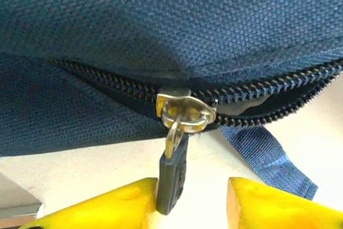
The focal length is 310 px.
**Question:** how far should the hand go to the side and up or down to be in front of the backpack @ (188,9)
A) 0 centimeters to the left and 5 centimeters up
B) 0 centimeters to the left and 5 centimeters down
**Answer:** A

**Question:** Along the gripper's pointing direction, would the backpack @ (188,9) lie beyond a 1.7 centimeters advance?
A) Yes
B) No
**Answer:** B

